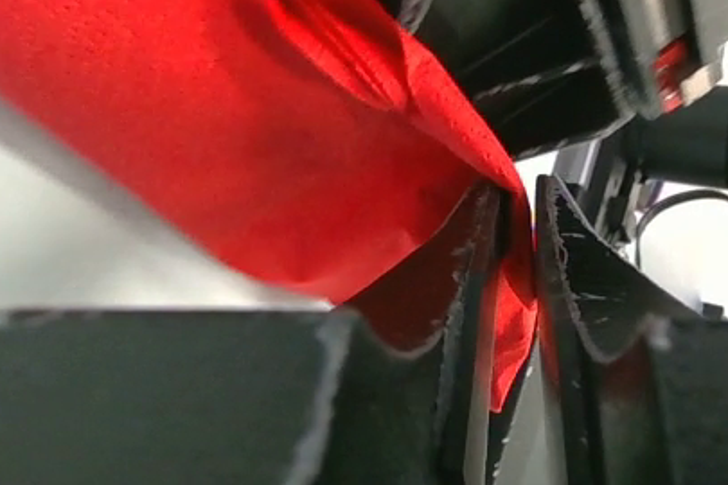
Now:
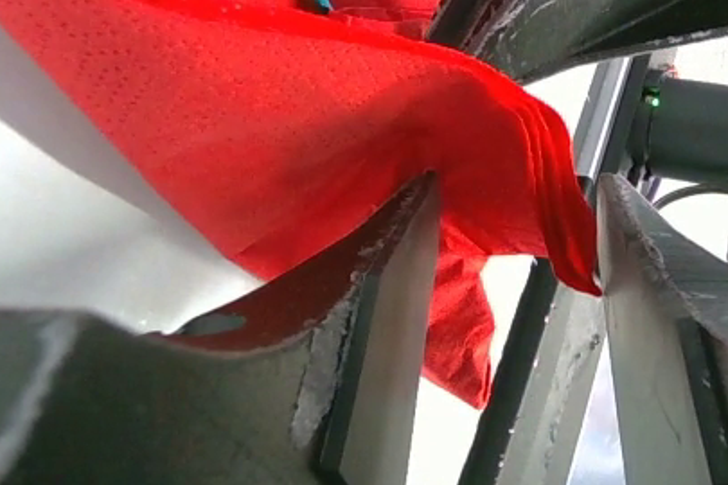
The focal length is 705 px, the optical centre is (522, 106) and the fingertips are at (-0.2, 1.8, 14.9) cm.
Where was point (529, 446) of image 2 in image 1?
[527, 454]
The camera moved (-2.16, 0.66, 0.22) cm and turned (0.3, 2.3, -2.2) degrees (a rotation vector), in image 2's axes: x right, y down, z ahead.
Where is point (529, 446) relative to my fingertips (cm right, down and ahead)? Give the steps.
Match in image 1: (527, 454)
Lens distortion: small
Corrected for the turn = (527, 454) rotated by (-0.3, -2.3, 2.2) degrees = (485, 458)
Disparity in x = 485 - 529 = -44 px
Pixels from centre = 485 - 522 = -37 px
Depth = (focal length * move right - pixels from centre * move ahead) / disparity = (705 * (-2.16) - (-37) * 0.22) / (-44) = (-1522.8 - (-8.14)) / (-44) = -1514.66 / (-44) = 34.4 cm
Right of the camera ≈ 0.4 cm
Down from the camera ≈ 16.7 cm
Offset = (right, down, depth) - fingertips = (0.4, 16.7, 34.4) - (-0.2, 1.8, 14.9) = (0.6, 14.9, 19.5) cm
Is that point where the fingertips would close? no
